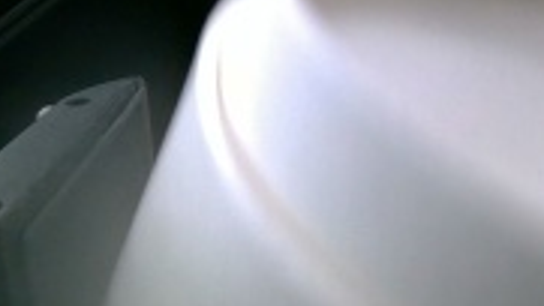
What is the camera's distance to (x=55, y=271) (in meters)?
0.08

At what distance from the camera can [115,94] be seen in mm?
95

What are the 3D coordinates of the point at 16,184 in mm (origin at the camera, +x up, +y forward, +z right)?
(-3, 75, -27)

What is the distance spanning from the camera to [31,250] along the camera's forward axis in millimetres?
72

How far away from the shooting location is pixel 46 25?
115.7 cm

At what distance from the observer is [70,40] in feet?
3.86

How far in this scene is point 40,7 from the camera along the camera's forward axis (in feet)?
3.73

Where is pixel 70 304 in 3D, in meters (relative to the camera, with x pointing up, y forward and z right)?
(-0.017, 0.080, -0.022)

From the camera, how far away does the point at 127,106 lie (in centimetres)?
9.2

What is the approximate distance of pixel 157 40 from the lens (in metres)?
1.24

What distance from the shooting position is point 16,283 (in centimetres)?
7.2
